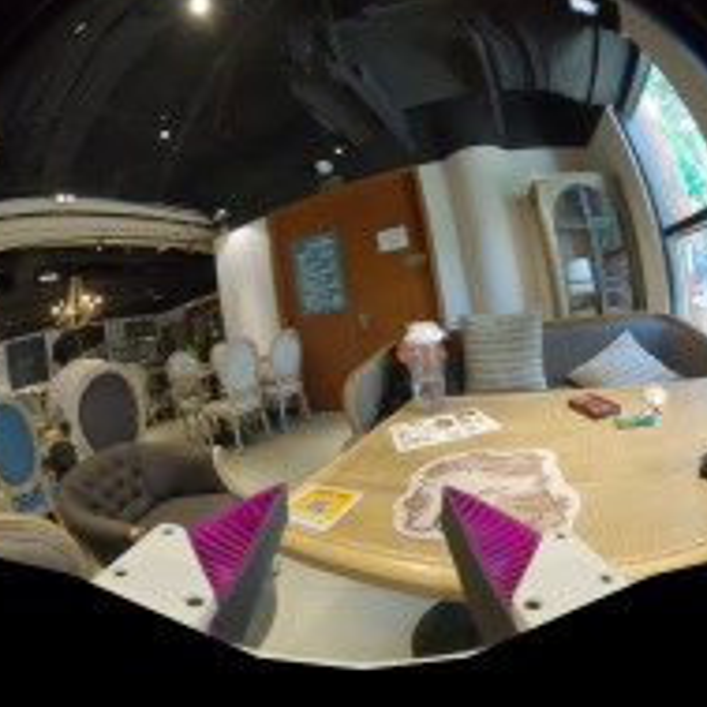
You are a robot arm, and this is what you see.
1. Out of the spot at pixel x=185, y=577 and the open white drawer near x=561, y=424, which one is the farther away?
can't see any open white drawer
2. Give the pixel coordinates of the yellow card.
x=323, y=506
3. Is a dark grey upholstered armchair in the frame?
yes
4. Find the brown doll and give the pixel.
brown doll not visible
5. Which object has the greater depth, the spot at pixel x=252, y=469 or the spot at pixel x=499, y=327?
the spot at pixel x=252, y=469
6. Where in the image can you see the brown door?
x=360, y=278
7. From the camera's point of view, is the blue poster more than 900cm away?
no
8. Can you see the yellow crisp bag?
no
